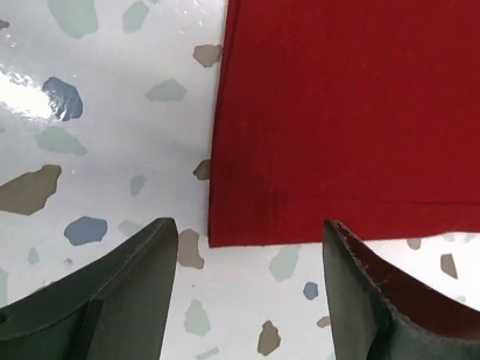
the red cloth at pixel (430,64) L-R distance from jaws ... Right 7 cm.
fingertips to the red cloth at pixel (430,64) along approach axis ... 7 cm.
